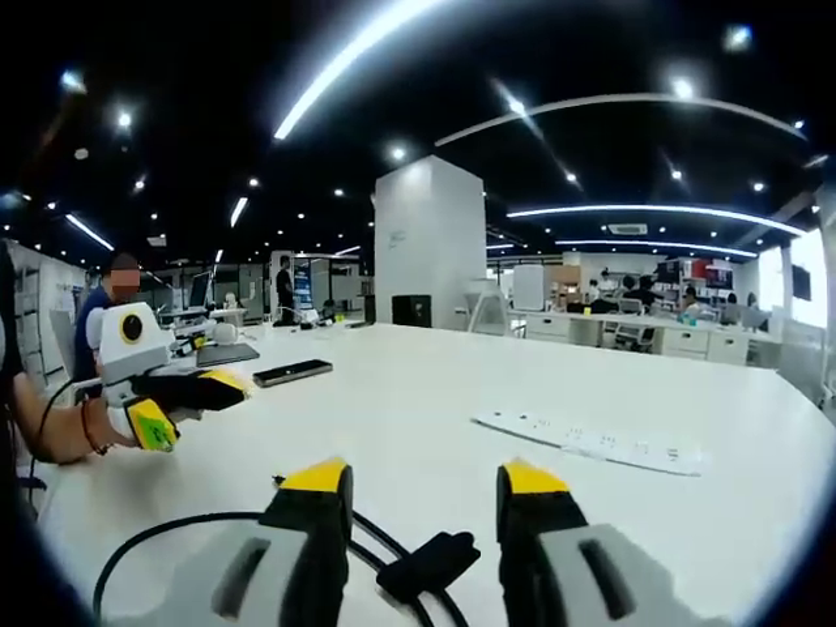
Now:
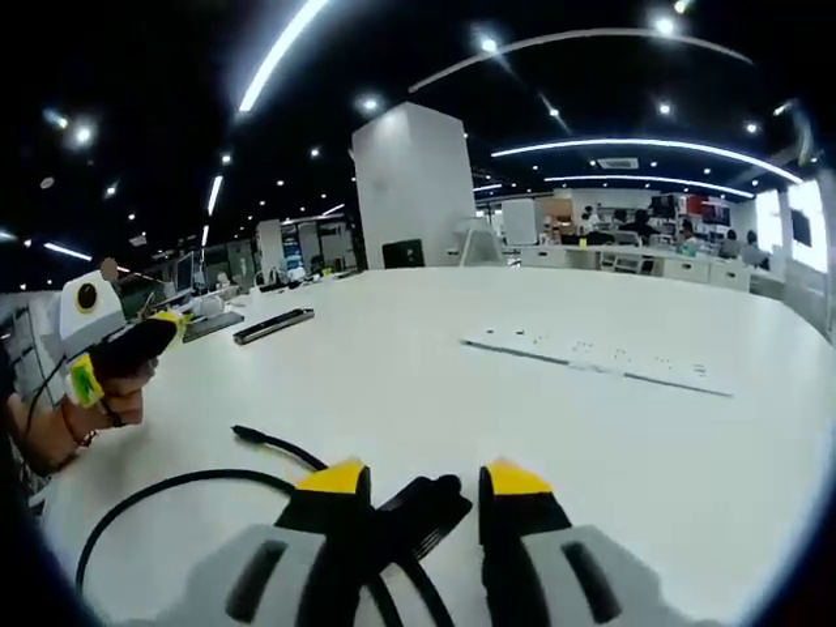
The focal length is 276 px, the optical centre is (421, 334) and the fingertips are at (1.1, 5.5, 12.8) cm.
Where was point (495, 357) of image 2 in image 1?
[500, 438]
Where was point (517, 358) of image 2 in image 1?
[519, 440]
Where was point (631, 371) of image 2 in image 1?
[612, 456]
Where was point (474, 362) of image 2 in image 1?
[482, 441]
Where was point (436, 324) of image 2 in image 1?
[448, 399]
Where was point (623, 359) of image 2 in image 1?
[607, 445]
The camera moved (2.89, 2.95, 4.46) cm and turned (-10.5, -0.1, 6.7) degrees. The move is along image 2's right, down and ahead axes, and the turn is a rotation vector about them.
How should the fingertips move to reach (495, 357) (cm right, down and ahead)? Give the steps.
Match in image 1: (500, 438)
Lens distortion: too large to triangulate
Estimated depth ~ 26.0 cm
Right of the camera ~ 7.2 cm
Down from the camera ~ 2.2 cm
From the fingertips = (right, down, depth) - fingertips = (7.2, 2.2, 26.0) - (1.1, 5.5, 12.8) = (6.1, -3.3, 13.2) cm
Between the fingers? no
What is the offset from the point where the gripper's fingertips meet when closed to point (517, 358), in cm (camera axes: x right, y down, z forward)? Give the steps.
Match in image 1: (519, 440)
Lens distortion: too large to triangulate
Estimated depth ~ 25.2 cm
Right of the camera ~ 9.3 cm
Down from the camera ~ 2.3 cm
From the fingertips = (right, down, depth) - fingertips = (9.3, 2.3, 25.2) - (1.1, 5.5, 12.8) = (8.2, -3.2, 12.4) cm
Between the fingers? no
